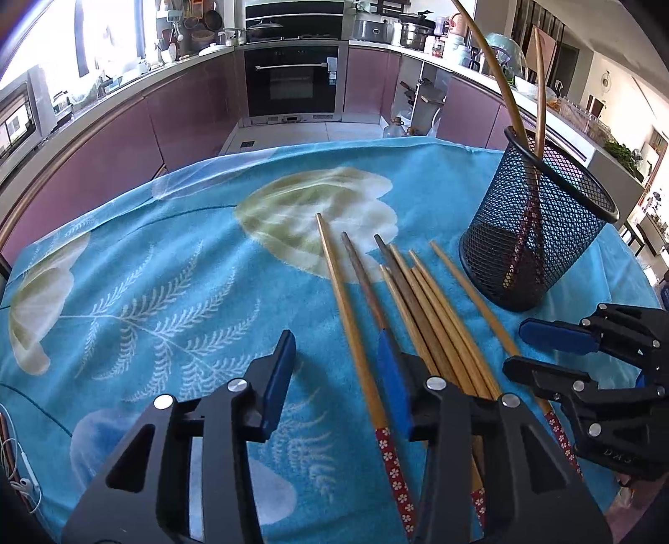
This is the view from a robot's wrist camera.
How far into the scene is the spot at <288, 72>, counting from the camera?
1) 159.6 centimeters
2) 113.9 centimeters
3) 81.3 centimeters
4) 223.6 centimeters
1
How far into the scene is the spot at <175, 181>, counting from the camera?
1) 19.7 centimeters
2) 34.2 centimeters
1
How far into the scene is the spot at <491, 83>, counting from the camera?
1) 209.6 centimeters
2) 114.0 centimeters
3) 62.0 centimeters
3
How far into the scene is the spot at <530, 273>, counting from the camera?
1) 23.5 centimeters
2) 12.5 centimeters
2
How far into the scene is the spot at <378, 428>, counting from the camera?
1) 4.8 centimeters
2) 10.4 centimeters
2
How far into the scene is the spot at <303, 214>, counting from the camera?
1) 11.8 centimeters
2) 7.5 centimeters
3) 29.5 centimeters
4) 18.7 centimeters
4
